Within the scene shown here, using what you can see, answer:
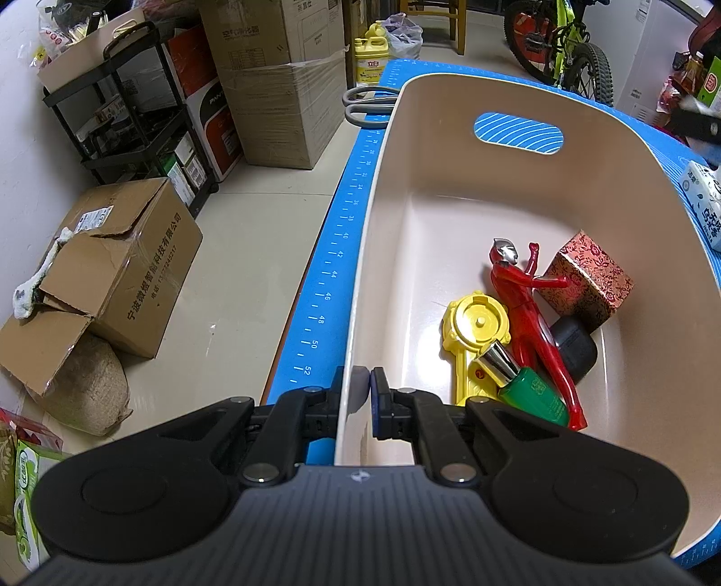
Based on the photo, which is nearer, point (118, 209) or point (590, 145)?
point (590, 145)

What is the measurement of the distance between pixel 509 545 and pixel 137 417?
2.756ft

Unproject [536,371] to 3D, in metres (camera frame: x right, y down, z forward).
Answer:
(0.111, 0.049, 0.195)

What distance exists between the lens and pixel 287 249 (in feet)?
2.753

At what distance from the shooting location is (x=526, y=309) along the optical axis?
0.210 meters

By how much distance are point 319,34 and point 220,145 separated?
0.452 m

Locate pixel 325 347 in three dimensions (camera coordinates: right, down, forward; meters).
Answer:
(-0.028, 0.036, 0.232)

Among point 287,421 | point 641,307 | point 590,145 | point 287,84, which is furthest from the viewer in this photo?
point 287,84

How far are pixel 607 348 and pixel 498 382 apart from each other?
11.1 centimetres

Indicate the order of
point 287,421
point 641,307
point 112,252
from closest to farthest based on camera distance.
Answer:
1. point 287,421
2. point 641,307
3. point 112,252

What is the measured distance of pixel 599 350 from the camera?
214mm

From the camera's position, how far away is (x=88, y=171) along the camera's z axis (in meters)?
0.702

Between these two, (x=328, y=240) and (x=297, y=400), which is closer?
(x=297, y=400)

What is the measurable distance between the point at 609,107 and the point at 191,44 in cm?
96.3

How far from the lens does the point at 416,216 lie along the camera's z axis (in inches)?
11.13

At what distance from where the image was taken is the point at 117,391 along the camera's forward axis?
0.594 metres

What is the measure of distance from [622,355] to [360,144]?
325mm

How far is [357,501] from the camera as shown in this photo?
0.171 feet

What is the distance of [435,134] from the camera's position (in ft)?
0.808

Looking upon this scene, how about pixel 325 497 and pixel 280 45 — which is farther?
pixel 280 45

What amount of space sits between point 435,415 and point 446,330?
0.142 m

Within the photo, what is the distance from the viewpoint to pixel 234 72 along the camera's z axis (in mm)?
708

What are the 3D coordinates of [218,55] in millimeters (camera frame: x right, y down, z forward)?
(-388, -631, 658)
